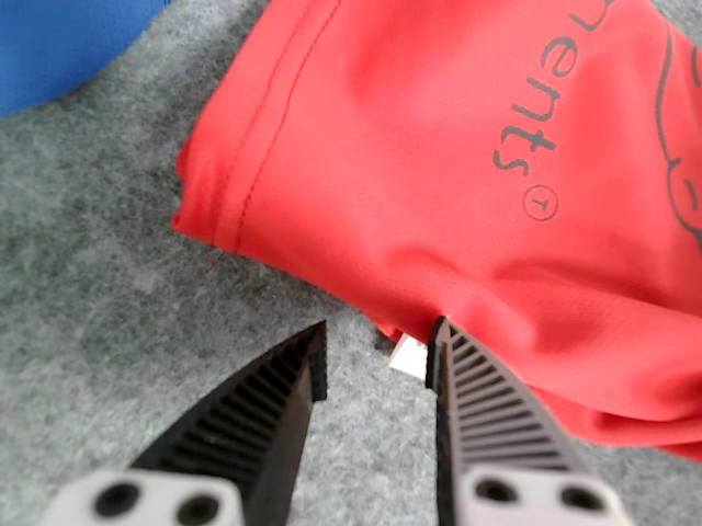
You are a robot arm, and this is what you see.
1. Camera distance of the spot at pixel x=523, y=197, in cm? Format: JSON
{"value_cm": 14.9}
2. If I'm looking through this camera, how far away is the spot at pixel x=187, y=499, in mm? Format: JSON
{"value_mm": 71}
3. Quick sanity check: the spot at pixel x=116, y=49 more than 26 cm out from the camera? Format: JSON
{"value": false}
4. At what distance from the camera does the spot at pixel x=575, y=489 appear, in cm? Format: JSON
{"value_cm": 7.2}
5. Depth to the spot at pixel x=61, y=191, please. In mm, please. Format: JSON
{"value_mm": 135}
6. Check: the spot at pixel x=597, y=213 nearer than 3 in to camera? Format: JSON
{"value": false}
